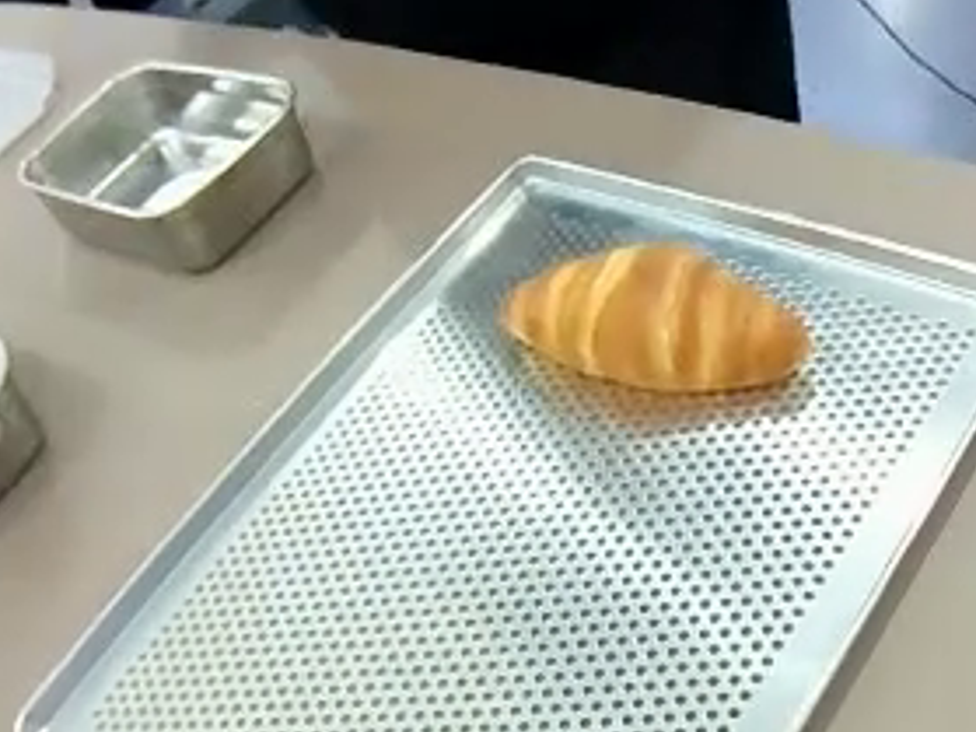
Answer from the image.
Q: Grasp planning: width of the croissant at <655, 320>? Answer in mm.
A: Somewhere near 63 mm.
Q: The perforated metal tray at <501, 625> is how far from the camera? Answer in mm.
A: Maybe 506 mm.
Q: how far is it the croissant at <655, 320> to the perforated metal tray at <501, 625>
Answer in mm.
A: ~145 mm
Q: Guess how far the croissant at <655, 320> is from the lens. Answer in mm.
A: The camera is 536 mm from the croissant at <655, 320>.
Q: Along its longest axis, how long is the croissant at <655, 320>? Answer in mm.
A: I'd say 139 mm.
